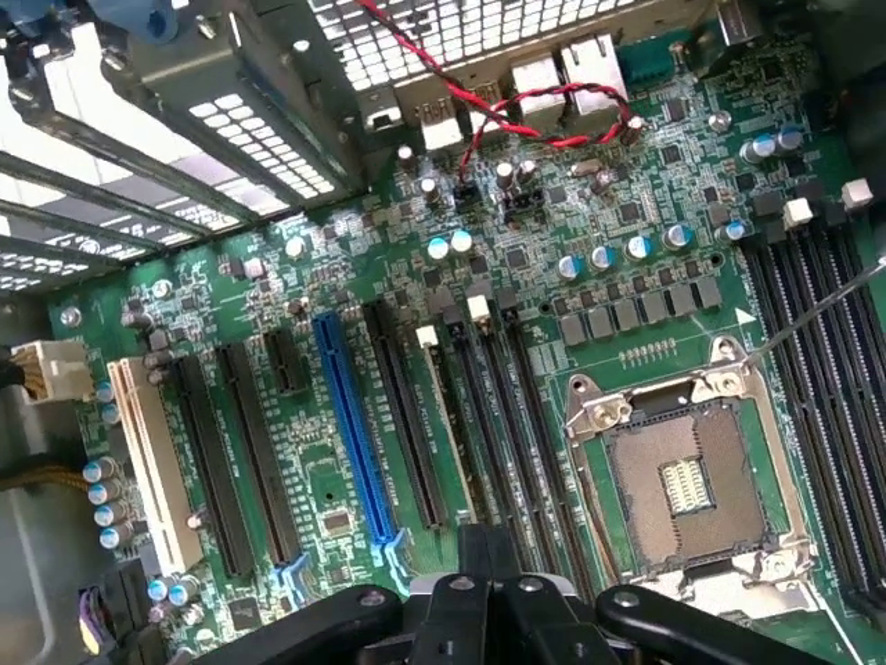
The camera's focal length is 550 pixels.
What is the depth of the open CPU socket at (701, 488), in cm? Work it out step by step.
Real size ~ 6.5 cm
Endpoints: (620, 510), (787, 467)
Apparent size = sqrt((787 - 620)**2 + (510 - 467)**2) = 172 px
Depth = focal length * real size / apparent size = 550 * 6.5 / 172 = 20.8 cm
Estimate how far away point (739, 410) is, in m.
0.203
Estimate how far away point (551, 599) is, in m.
0.095
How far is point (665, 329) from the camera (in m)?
0.207
